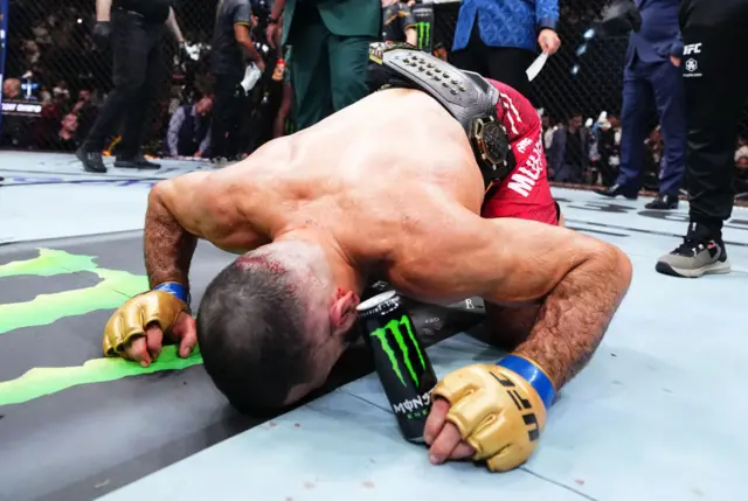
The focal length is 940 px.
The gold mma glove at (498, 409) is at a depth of 40 inches.
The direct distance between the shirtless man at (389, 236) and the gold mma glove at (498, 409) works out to 10 inches.
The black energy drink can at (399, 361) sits 42 inches from the camera.
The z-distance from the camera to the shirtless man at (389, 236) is 46 inches.
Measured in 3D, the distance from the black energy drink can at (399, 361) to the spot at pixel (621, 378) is 15 inches.
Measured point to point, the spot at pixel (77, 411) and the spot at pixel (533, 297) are 22 inches apart.
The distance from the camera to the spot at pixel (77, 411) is 43 inches.
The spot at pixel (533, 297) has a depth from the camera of 46 inches.
